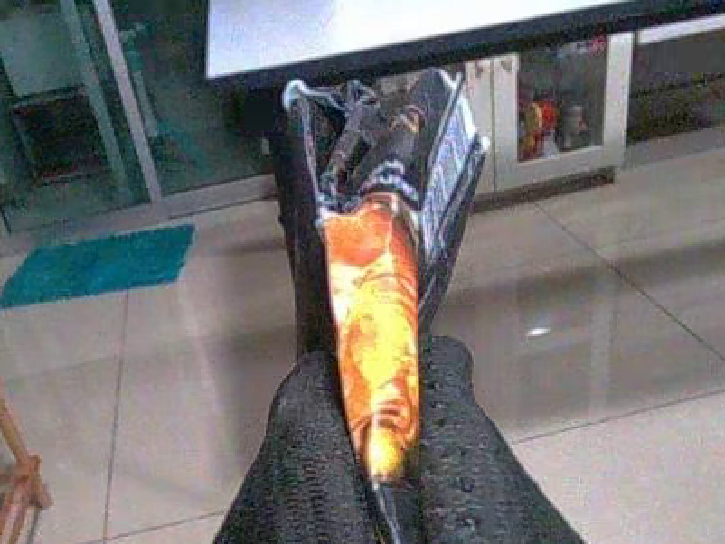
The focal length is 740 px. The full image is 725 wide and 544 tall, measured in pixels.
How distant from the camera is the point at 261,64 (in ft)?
2.326

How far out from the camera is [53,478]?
1198 millimetres

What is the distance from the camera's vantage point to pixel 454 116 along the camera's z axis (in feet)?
0.372

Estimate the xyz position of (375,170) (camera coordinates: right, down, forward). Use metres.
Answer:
(0.002, -0.014, 0.102)

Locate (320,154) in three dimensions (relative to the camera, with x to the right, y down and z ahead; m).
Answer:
(-0.006, -0.017, 0.112)

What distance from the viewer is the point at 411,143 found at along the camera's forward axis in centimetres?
10.7

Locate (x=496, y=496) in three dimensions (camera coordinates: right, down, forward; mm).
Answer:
(12, 20, 65)

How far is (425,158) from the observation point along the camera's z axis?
0.107m

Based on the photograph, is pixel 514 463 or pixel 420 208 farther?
pixel 420 208

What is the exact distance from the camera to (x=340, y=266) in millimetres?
87

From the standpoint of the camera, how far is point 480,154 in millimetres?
121

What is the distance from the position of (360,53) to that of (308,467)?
0.680 meters

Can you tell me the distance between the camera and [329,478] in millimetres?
66

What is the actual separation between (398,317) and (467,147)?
0.045m

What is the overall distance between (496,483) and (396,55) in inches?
27.03

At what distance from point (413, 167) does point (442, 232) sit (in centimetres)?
1.1

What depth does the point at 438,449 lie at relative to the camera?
6.9cm

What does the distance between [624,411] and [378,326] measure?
123.6 cm
